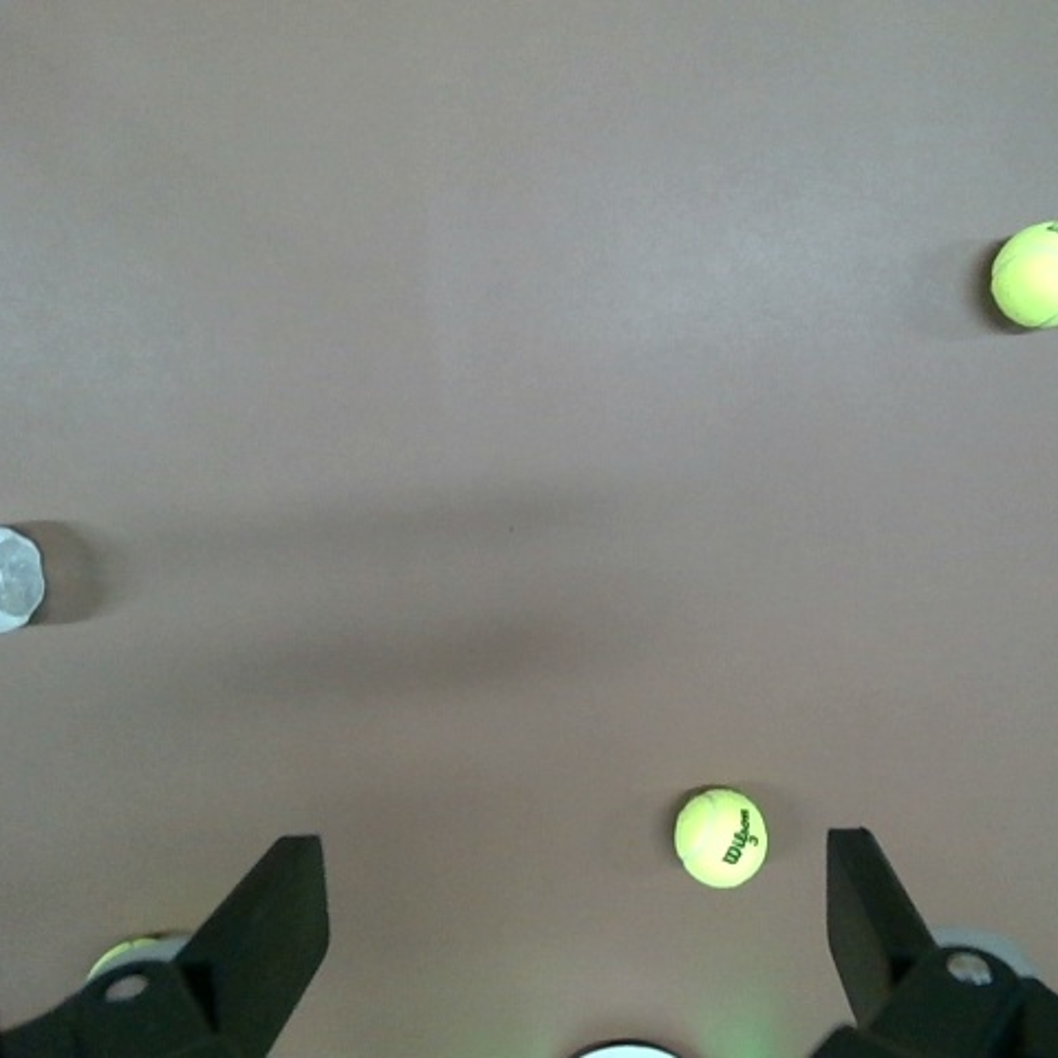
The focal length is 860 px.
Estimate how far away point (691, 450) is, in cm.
61.1
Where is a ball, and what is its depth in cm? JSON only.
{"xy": [1048, 274], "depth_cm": 53.6}
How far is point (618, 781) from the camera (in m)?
0.66
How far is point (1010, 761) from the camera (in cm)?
66.6
